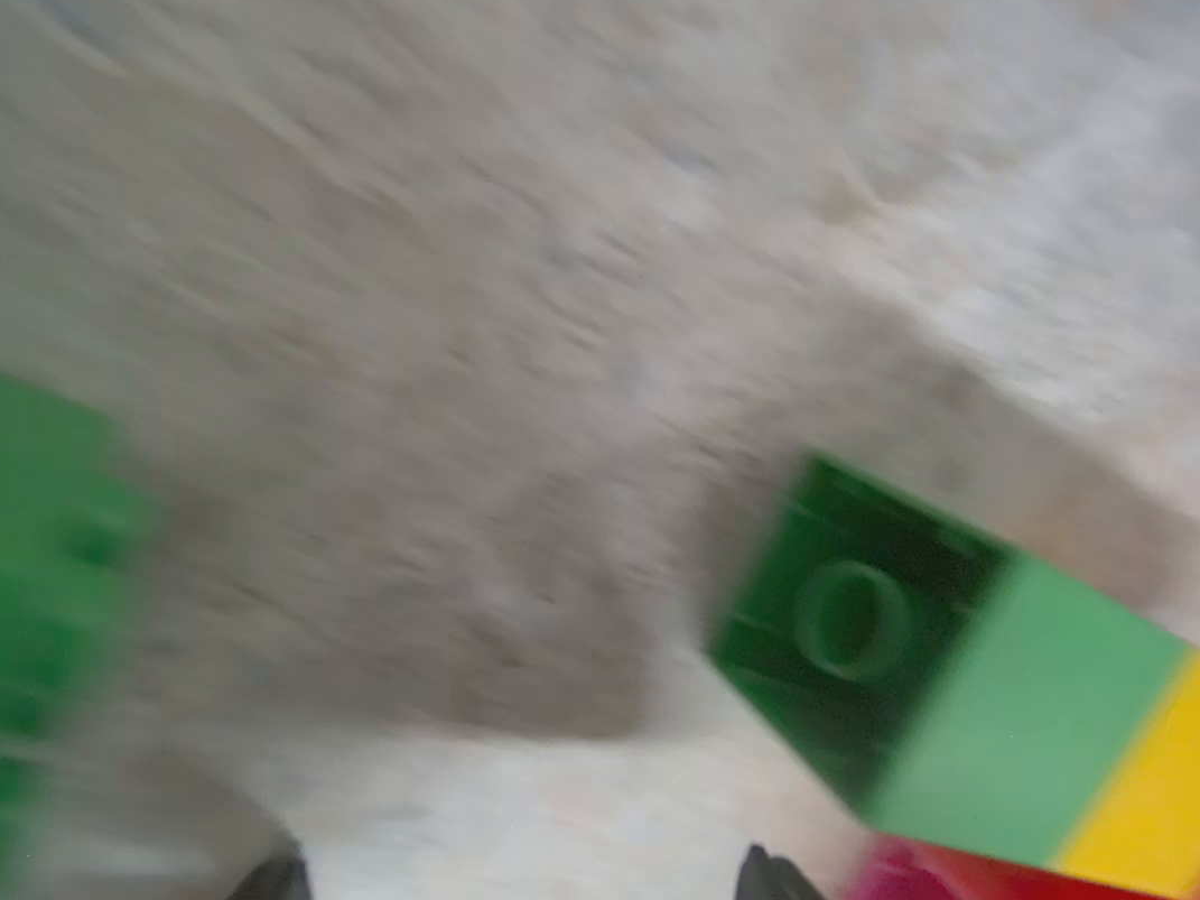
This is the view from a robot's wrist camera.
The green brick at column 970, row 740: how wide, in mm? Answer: approximately 31 millimetres
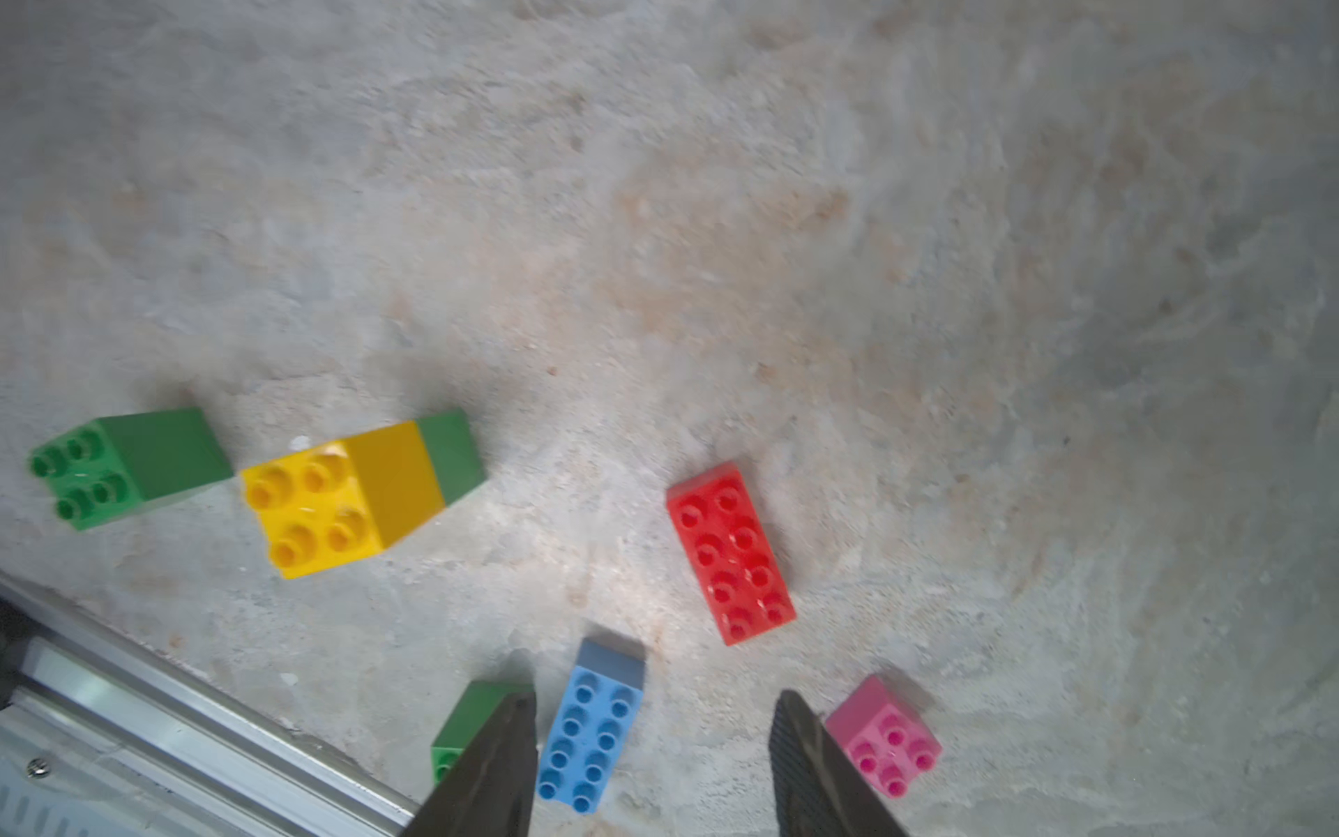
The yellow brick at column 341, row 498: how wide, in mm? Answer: approximately 32 millimetres
